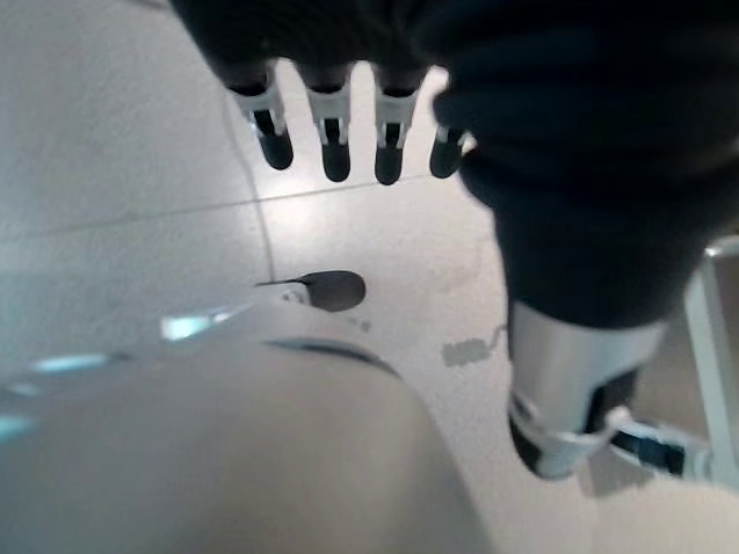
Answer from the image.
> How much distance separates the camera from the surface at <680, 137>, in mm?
I'd estimate 71 millimetres.
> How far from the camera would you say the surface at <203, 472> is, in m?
Somewhere near 0.138 metres.
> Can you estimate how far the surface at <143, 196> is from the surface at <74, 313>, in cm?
It comes to 20.6 centimetres.
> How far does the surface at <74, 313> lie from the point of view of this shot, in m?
The camera is 0.560 metres from the surface at <74, 313>.
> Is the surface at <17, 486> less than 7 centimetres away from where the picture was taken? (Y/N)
N.
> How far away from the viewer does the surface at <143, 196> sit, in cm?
It's about 59.0 centimetres away.
